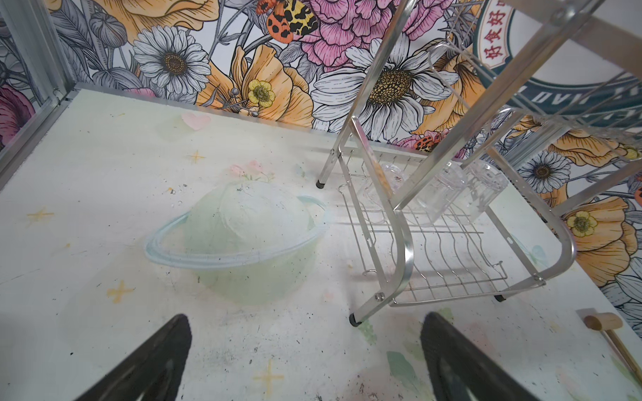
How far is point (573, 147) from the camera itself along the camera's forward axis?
2.359 feet

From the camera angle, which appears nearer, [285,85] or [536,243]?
[285,85]

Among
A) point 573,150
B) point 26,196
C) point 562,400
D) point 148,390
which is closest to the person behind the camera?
point 148,390

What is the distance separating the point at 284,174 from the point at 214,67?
0.24 meters

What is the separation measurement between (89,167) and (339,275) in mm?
388

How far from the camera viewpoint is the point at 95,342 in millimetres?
224

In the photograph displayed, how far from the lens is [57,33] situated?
1.190 ft

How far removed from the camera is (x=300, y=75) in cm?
49.6

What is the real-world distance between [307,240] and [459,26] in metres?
0.50

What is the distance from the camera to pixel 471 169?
426 millimetres

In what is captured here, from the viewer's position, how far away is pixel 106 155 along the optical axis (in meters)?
0.34

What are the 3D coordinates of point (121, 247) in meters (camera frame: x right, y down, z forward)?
(-0.243, 0.053, 0.277)

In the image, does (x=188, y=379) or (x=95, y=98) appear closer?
(x=188, y=379)

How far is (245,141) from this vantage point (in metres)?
0.46

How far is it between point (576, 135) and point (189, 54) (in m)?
1.02

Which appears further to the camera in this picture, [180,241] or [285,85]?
[285,85]

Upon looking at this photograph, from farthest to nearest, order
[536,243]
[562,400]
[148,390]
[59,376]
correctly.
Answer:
[536,243] > [562,400] > [59,376] > [148,390]

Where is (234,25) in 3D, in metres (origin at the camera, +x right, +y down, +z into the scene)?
(-0.154, -0.290, 0.407)

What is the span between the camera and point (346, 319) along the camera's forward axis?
1.089ft

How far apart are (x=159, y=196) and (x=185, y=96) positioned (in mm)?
257

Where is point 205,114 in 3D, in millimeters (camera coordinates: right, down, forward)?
(-234, -163, 465)

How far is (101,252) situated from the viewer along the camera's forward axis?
266mm

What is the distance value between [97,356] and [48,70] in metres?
0.46
